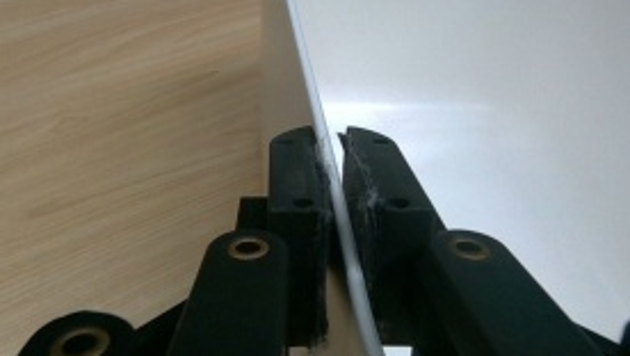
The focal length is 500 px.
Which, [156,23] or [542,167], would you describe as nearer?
[542,167]

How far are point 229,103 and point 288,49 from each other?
18.2 centimetres

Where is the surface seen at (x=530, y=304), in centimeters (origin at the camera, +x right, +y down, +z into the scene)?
(2.6, 1.5, 6.3)

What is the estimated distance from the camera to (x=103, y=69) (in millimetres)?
326

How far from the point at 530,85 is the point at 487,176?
62 millimetres

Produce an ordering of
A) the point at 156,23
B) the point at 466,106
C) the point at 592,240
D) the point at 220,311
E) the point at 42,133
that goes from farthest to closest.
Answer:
the point at 156,23, the point at 466,106, the point at 42,133, the point at 592,240, the point at 220,311

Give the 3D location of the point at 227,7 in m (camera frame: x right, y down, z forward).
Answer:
(-0.072, -0.139, 0.394)

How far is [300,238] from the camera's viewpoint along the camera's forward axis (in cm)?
7.9

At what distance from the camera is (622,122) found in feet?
0.818

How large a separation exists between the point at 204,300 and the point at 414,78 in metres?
0.269

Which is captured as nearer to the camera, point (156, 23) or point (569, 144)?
point (569, 144)

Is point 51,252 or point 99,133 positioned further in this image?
point 99,133

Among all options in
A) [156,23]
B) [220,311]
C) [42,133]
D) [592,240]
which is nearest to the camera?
[220,311]

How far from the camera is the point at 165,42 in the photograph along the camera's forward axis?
0.354 metres

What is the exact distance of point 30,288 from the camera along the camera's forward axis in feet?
0.718

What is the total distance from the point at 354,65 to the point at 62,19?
232 millimetres

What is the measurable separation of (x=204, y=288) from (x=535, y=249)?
0.232m

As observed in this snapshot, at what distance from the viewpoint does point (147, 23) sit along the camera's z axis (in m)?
0.368

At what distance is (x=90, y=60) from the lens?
332 mm

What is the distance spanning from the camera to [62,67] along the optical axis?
32.4 cm

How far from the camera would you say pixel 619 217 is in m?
0.253

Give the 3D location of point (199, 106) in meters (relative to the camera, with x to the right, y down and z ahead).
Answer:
(-0.074, -0.046, 0.312)
